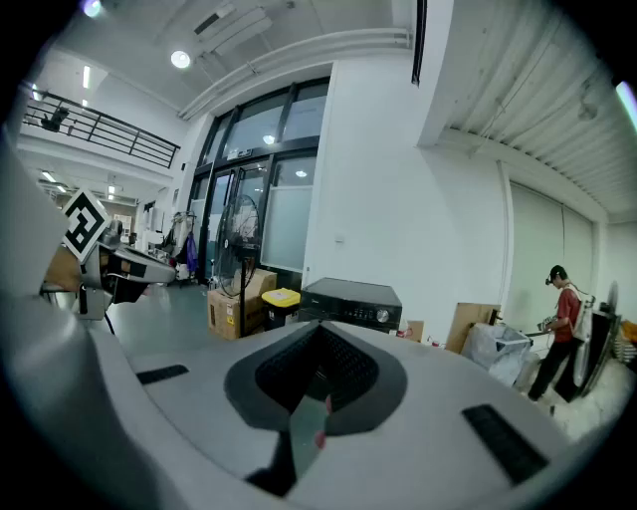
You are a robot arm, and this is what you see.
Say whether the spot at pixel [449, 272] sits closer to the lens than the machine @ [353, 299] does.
no
